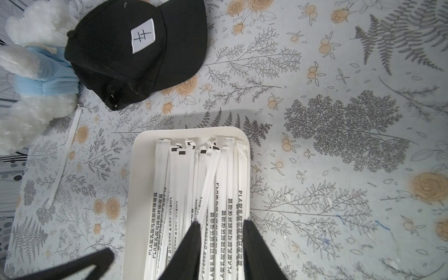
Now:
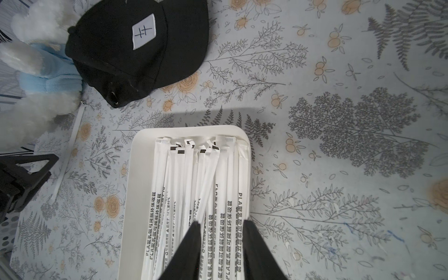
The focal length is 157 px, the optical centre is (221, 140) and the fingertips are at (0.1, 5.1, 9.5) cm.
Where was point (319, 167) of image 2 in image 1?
[313, 164]
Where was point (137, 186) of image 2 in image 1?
[138, 187]
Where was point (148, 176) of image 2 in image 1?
[149, 177]
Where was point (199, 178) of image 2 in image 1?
[201, 177]
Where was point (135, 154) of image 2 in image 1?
[136, 156]
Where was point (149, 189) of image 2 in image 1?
[151, 189]
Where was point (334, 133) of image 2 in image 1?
[326, 133]
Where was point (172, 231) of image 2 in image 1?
[174, 230]
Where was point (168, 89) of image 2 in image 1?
[167, 92]
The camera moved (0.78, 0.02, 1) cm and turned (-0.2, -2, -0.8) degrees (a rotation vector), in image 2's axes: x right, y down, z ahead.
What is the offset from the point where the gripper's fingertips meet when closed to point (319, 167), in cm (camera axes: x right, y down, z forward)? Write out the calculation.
In image 1: (313, 164)
Lens distortion: small
Corrected for the turn = (313, 164) rotated by (0.2, 2, 0.8) degrees = (320, 165)
Shift in y = 165 − 167 = -2 px, too small to triangulate
Estimated depth ≈ 18.4 cm
Right of the camera ≈ 11.4 cm
Down from the camera ≈ 3.0 cm
Offset = (right, down, depth) − fingertips = (11.4, 3.0, 18.4) − (0.1, 5.1, 9.5) = (11.3, -2.1, 8.9) cm
Between the fingers? no
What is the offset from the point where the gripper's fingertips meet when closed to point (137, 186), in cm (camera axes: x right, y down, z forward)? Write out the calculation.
In image 1: (138, 187)
Lens distortion: small
Corrected for the turn = (138, 187) rotated by (0.2, 2, 0.8) degrees = (144, 184)
Shift in x = 144 − 137 = 7 px, too small to triangulate
Estimated depth ≈ 24.8 cm
Right of the camera ≈ -13.3 cm
Down from the camera ≈ 6.8 cm
Offset = (right, down, depth) − fingertips = (-13.3, 6.8, 24.8) − (0.1, 5.1, 9.5) = (-13.4, 1.7, 15.3) cm
Between the fingers? no
